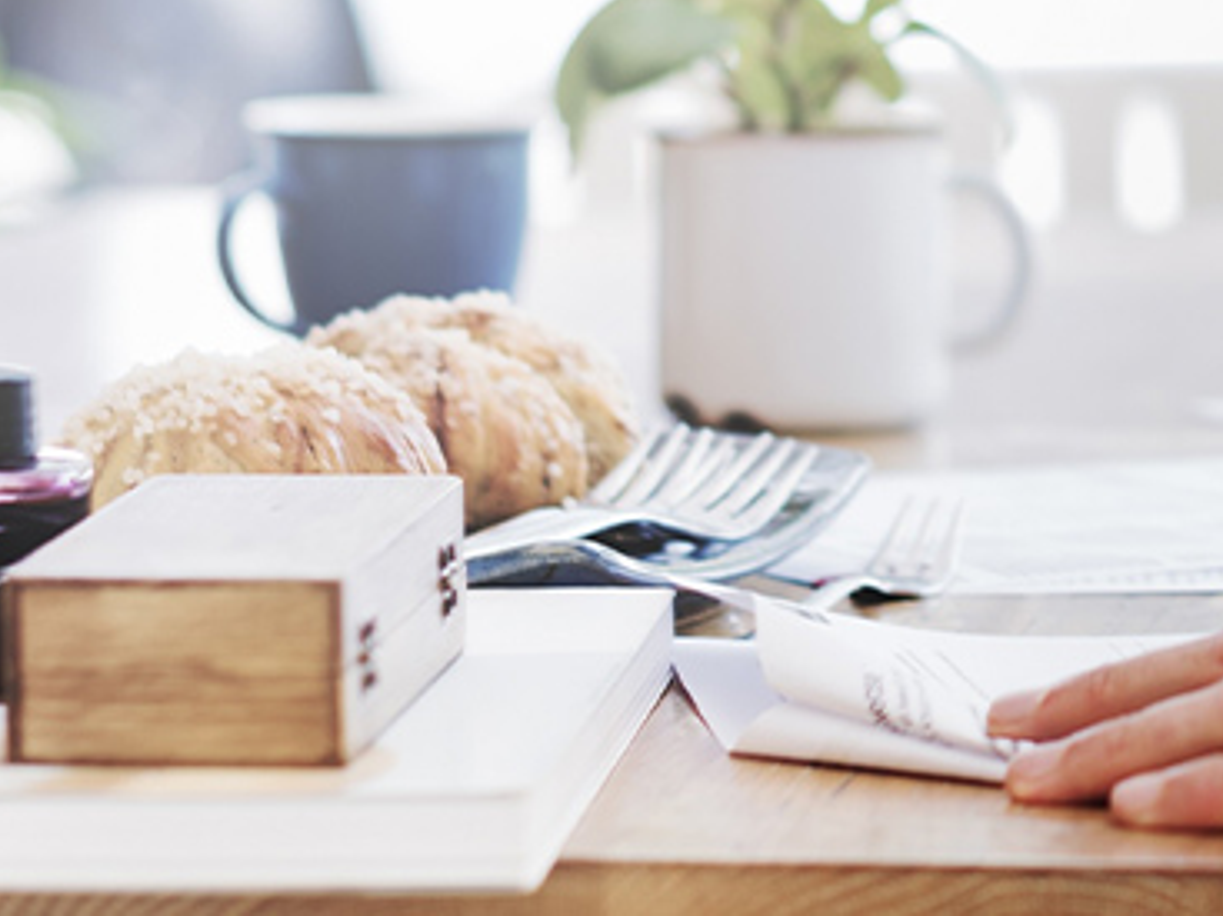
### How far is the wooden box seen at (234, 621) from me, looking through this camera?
63.9cm.

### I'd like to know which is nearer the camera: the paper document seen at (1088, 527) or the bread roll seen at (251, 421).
The bread roll.

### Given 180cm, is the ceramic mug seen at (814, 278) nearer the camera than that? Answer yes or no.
Yes.

